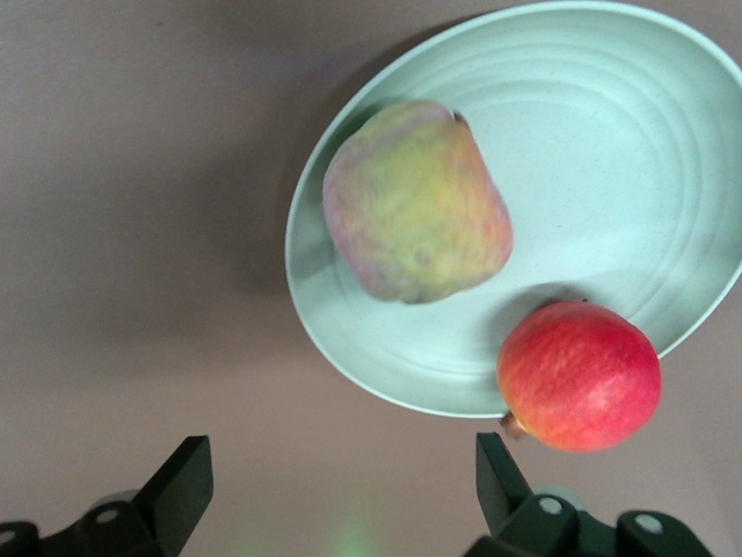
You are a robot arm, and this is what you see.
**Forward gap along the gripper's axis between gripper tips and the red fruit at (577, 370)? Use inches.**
1.1 inches.

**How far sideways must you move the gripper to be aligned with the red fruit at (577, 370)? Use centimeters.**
9.8 centimeters to the right.

